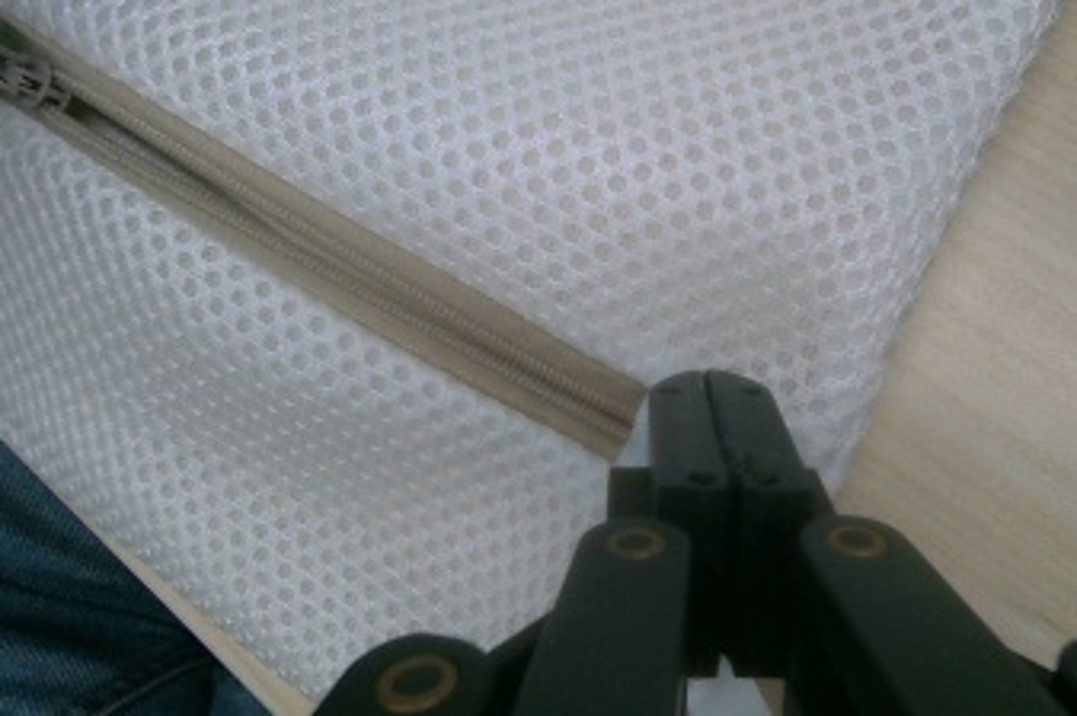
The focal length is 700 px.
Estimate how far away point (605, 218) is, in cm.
10.7
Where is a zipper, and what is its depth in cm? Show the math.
Position in the image: (381, 286)
Opposite edges: (270, 267), (310, 198)
Size in pixels = √((310 - 270)² + (267 - 198)²) = 80 px
Real size ≈ 1.4 cm
Depth = focal length × real size / size in pixels = 700 × 1.4 / 80 = 12.2 cm
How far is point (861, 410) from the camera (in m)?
0.110
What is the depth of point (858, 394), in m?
0.109
